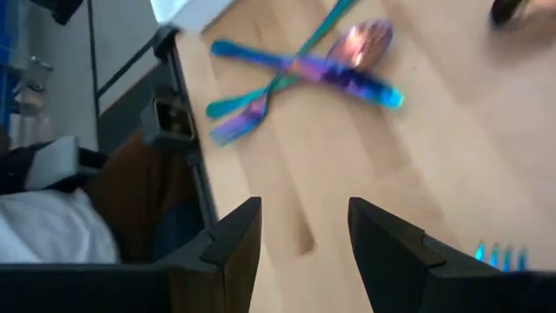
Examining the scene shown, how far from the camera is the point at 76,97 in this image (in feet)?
7.896

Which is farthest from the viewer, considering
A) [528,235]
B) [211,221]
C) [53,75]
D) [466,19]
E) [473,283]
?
[53,75]

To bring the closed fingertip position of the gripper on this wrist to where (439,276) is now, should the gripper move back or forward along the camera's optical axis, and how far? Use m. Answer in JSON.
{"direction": "back", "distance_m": 0.053}

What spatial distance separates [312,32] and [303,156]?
11.7 cm

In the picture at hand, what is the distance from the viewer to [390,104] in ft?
0.642

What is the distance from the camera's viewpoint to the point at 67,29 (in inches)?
109.35

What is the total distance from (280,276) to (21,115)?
136.19 inches

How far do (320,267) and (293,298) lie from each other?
0.036 metres

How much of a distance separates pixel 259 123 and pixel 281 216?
92 millimetres

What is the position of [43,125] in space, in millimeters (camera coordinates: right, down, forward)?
(-2303, -316, 2705)

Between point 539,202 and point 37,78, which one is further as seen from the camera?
point 37,78

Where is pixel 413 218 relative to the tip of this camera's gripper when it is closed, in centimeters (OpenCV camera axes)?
(8.1, 2.3, 8.2)

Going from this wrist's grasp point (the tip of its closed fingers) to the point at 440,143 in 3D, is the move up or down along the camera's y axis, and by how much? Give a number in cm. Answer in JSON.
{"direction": "up", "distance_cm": 2.8}

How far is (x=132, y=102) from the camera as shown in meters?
1.927

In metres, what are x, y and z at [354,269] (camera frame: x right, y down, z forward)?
(0.055, 0.082, 0.206)

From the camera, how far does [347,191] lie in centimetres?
21.9

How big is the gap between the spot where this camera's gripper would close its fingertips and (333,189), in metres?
0.120

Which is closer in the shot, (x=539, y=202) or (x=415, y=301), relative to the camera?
(x=415, y=301)

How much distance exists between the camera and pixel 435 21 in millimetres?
205

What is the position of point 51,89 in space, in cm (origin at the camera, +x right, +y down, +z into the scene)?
(-224.8, -67.1, 274.0)

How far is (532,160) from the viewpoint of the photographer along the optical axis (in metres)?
0.164

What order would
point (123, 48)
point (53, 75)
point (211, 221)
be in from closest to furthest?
point (211, 221) → point (123, 48) → point (53, 75)

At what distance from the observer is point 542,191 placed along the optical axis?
0.159m

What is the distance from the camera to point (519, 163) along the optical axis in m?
0.167

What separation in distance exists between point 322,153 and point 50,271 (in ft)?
0.693

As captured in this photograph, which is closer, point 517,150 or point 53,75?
point 517,150

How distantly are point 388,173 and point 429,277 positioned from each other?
0.155m
